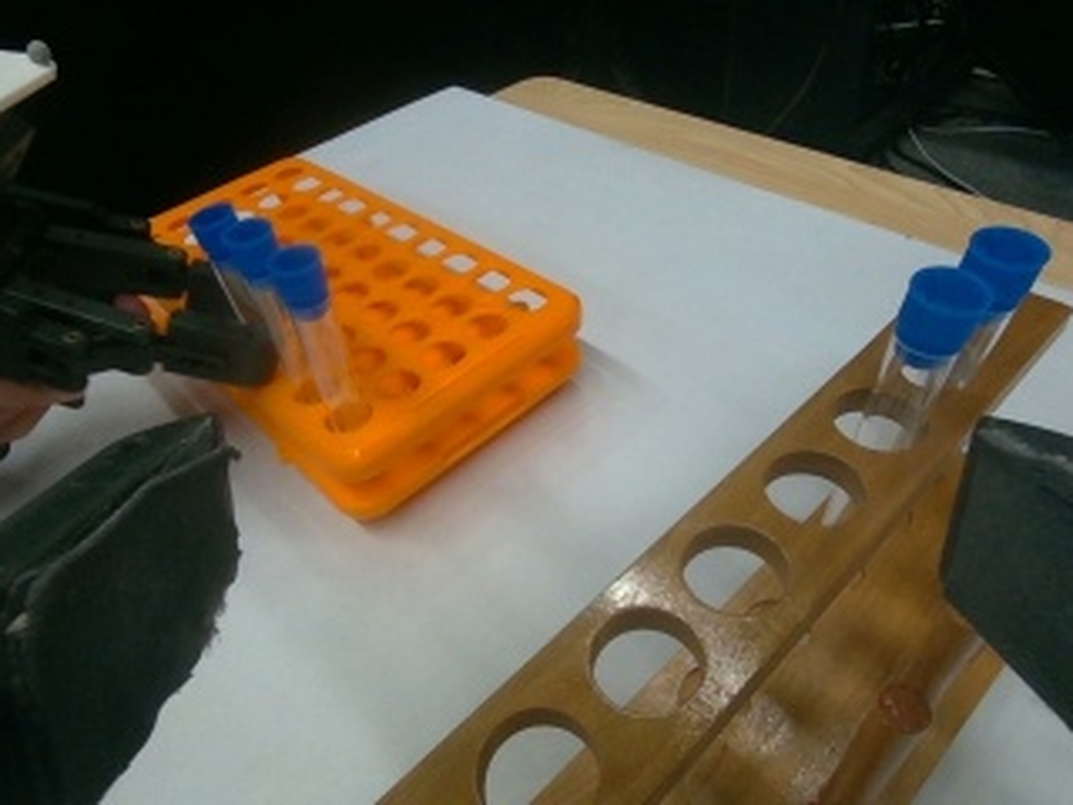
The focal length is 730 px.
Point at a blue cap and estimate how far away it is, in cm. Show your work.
Pixel: (1007, 256)
Opposite edges: (969, 247), (1032, 285)
Span in pixels = √((1032 − 969)² + (285 − 247)²) = 74 px
Physical span ≈ 1.6 cm
Depth = focal length × physical span ÷ span in pixels = 730 × 1.6 ÷ 74 = 15.8 cm
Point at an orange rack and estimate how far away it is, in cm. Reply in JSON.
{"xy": [461, 327], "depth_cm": 29.5}
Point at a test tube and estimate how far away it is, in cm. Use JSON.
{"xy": [296, 270], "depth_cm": 22.2}
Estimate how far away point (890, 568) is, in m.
0.23
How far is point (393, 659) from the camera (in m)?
0.25
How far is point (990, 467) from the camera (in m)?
0.08
